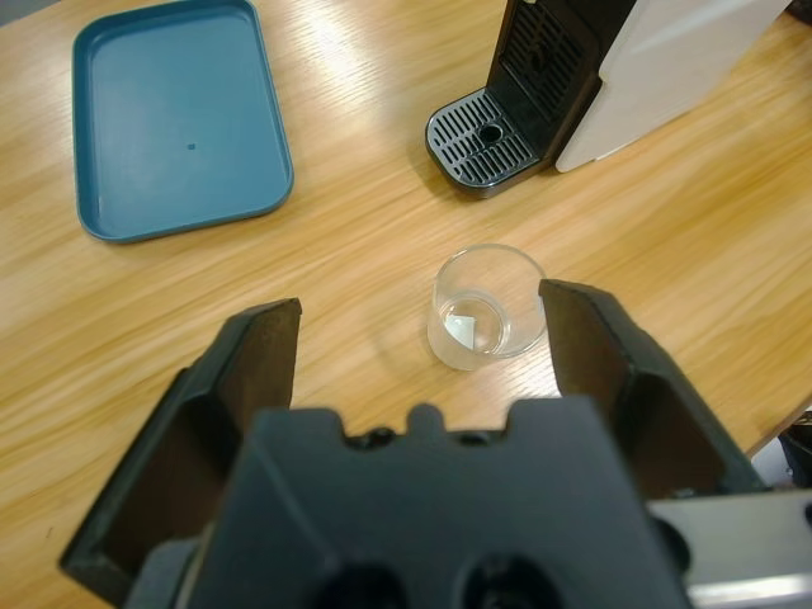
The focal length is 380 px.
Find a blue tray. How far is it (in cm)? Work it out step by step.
Pixel: (178, 116)
Opposite edges: (73, 138), (275, 96)
Apparent span = sqrt((275 - 73)**2 + (138 - 96)**2) = 206 px
Actual span ~ 17.3 cm
Depth = focal length * actual span / apparent span = 380 * 17.3 / 206 = 31.9 cm
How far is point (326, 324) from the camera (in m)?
0.294
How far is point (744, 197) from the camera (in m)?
0.342
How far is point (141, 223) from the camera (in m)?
0.302
